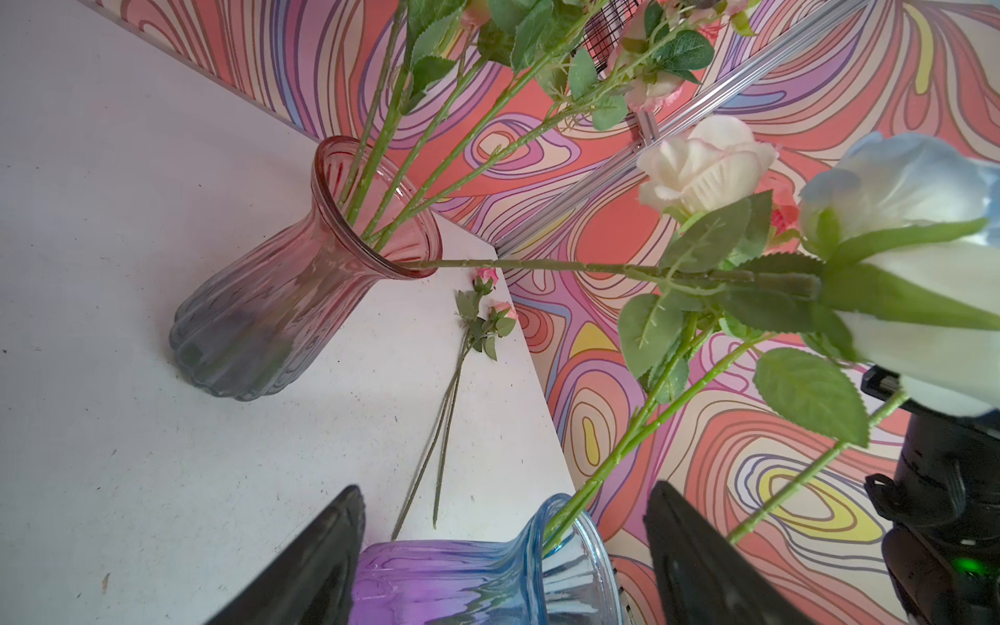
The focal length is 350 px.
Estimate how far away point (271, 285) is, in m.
0.243
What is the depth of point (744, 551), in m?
0.596
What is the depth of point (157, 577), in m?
0.224
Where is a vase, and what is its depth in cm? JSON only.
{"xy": [258, 320], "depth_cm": 25.1}
